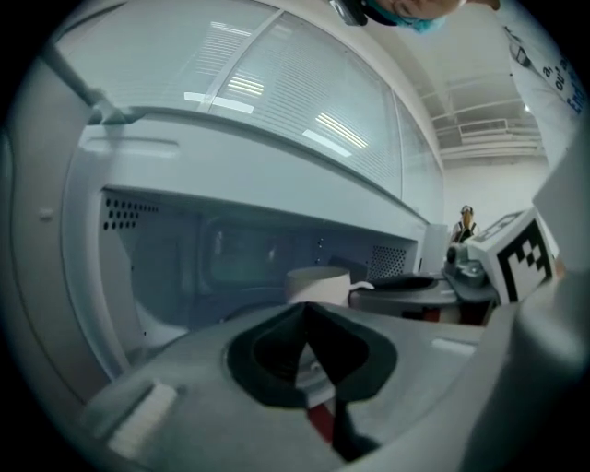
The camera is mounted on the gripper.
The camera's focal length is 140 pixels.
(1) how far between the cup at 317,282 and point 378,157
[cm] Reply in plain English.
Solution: From the cup at 317,282 to point 378,157 it is 87.8 centimetres.
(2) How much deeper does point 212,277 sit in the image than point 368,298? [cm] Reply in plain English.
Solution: From the viewpoint, point 212,277 is farther than point 368,298 by approximately 16.5 centimetres.
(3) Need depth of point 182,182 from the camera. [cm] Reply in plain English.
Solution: The z-distance from the camera to point 182,182 is 5.6 centimetres.
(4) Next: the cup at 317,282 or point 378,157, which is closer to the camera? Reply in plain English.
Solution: Between the cup at 317,282 and point 378,157, the one more in the foreground is the cup at 317,282.
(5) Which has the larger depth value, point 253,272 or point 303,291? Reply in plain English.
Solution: Depth comparison of point 253,272 and point 303,291: the farther is point 253,272.
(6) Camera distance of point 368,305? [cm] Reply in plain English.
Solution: The image puts point 368,305 at a depth of 11.4 centimetres.
